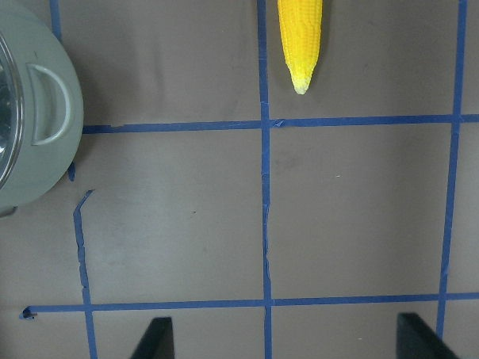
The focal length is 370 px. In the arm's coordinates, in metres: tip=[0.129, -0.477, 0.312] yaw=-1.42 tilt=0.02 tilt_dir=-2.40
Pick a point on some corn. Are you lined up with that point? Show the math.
Corn: pixel (300, 16)
Where the gripper would land: (263, 206)
Offset right in the picture ≈ 0.041 m
Offset up in the picture ≈ 0.212 m
Picture right, in the arm's axes = (cos(yaw), sin(yaw)) = (cos(-1.42), sin(-1.42)) = (0.150, -0.989)
Picture up, in the arm's axes = (-sin(yaw), cos(yaw)) = (0.989, 0.150)
Move = offset right * picture right + offset up * picture up = 0.041 * (0.150, -0.989) + 0.212 * (0.989, 0.150) = (0.216, -0.009) m
Target = tip + move = (0.129, -0.477) + (0.216, -0.009) = (0.345, -0.486) m
Distance to move = sqrt(0.216^2 + (-0.009)^2) = 0.216 m
Lined up (within 0.02 m)? 0.216 >= 0.02, so no
